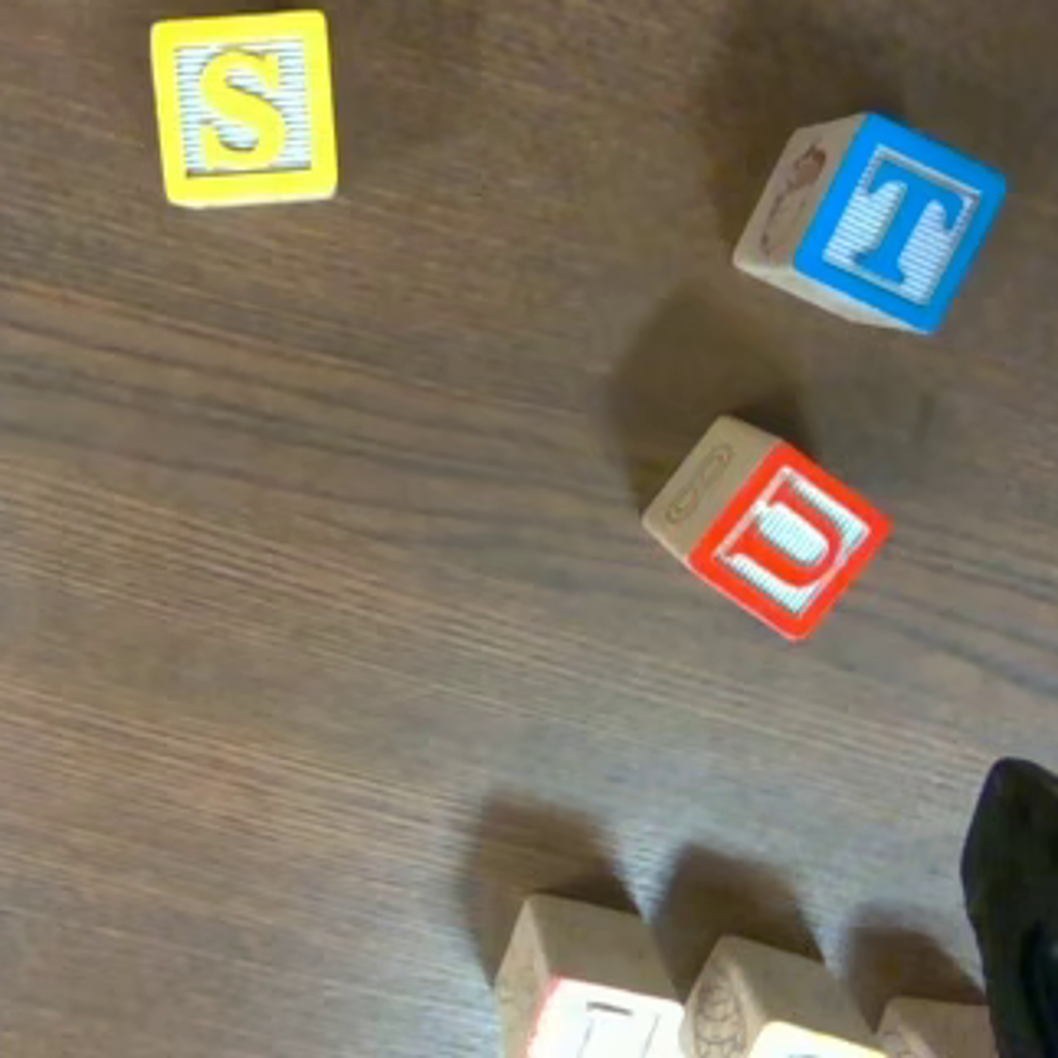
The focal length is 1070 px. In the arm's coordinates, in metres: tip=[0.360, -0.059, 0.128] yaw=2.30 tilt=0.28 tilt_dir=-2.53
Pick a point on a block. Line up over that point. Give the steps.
Block: at (758, 519)
Spot straight below the gripper: (351, 512)
Error right in the picture ≈ 0.077 m
Error up in the picture ≈ 0.006 m
Picture right, in the arm's axes = (cos(yaw), sin(yaw)) = (cos(2.30), sin(2.30)) = (-0.666, 0.746)
Picture up, in the arm's axes = (-sin(yaw), cos(yaw)) = (-0.746, -0.666)
Move = error right × picture right + error up × picture up = 0.077 × (-0.666, 0.746) + 0.006 × (-0.746, -0.666) = (-0.056, 0.053) m
Goal = tip + move = (0.360, -0.059) + (-0.056, 0.053) = (0.304, -0.006) m
Length of the move = √((-0.056)² + 0.053²) = 0.077 m
Lined up to begin with (within 0.02 m)? 0.077 ≥ 0.02, so no
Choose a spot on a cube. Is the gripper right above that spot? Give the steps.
Cube: at (876, 211)
Spot straight below the gripper: (351, 512)
Error right in the picture ≈ 0.093 m
Error up in the picture ≈ 0.064 m
Picture right, in the arm's axes = (cos(yaw), sin(yaw)) = (cos(2.30), sin(2.30)) = (-0.666, 0.746)
Picture up, in the arm's axes = (-sin(yaw), cos(yaw)) = (-0.746, -0.666)
Move = error right × picture right + error up × picture up = 0.093 × (-0.666, 0.746) + 0.064 × (-0.746, -0.666) = (-0.110, 0.027) m
Goal = tip + move = (0.360, -0.059) + (-0.110, 0.027) = (0.250, -0.032) m
Length of the move = √((-0.110)² + 0.027²) = 0.113 m
Lined up (within 0.02 m)? 0.113 ≥ 0.02, so no
